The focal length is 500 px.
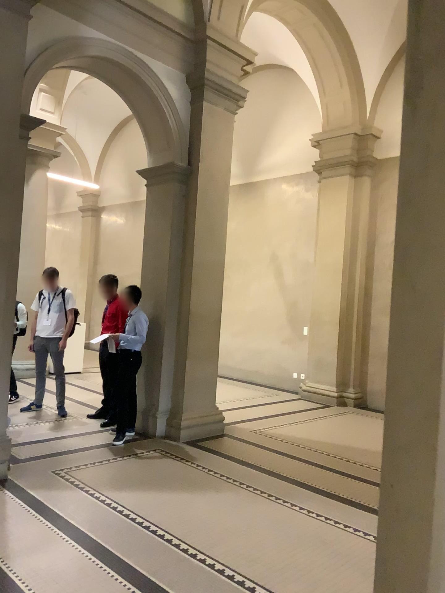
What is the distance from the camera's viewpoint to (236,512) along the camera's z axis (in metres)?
3.76

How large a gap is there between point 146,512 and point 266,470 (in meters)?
1.48

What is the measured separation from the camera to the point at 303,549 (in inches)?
127

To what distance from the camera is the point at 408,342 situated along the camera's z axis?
120 centimetres

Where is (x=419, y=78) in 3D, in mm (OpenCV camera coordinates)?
(490, -523, 1227)

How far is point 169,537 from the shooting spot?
3.27m

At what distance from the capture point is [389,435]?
48.6 inches

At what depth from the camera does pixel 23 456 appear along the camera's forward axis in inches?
180

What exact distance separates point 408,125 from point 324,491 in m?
3.71

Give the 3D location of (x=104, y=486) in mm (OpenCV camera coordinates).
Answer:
(-954, 1599, 4035)

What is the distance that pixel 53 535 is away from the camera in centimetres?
321

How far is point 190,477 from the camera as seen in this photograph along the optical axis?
442cm

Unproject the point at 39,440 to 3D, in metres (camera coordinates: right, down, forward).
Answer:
(-1.83, 1.51, 4.99)

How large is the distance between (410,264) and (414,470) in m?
0.49

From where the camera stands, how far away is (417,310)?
118cm

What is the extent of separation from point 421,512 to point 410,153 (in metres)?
0.85
